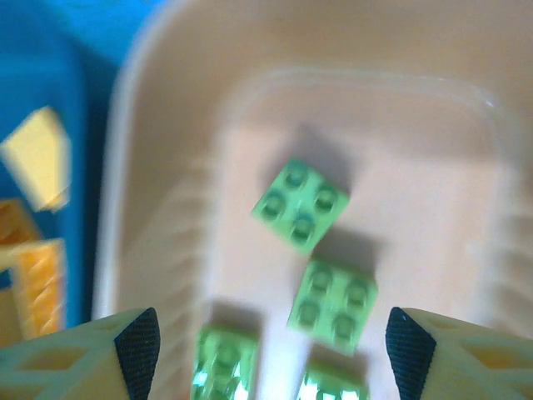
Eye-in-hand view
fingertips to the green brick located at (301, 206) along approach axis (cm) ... 6
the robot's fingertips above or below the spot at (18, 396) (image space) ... above
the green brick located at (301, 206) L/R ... right
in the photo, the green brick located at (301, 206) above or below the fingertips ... above
